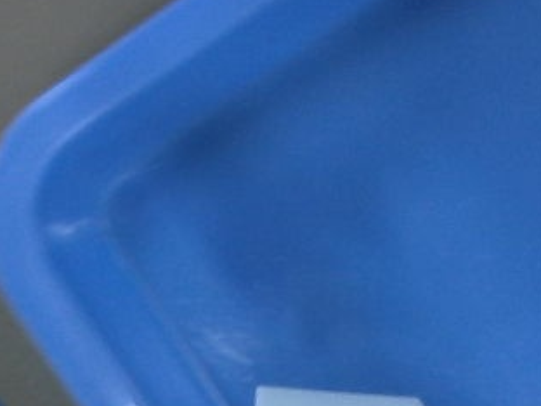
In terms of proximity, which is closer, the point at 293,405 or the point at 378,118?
the point at 293,405

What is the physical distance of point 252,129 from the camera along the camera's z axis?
23.3 cm

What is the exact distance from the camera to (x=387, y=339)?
0.779 ft

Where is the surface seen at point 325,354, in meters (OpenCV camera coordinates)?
(0.016, 0.045, 0.238)

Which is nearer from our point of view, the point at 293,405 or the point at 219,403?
the point at 293,405

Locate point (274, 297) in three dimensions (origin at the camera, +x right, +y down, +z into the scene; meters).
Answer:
(0.001, 0.028, 0.237)

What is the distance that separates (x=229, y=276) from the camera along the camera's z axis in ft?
0.775

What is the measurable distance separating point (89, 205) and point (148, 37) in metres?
0.052

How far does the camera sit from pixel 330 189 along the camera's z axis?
235mm

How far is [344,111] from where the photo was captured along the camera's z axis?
0.233 m

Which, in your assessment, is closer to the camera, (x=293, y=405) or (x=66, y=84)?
(x=293, y=405)

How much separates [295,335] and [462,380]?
0.052 m

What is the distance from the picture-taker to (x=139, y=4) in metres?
0.239

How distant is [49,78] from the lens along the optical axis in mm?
242

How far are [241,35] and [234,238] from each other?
0.058m

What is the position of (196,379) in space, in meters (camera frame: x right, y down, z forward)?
(-0.022, 0.052, 0.234)

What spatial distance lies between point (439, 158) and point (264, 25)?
0.063 meters

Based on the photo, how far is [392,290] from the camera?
0.236 m

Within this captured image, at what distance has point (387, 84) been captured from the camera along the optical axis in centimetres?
23.3

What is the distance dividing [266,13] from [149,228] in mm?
69
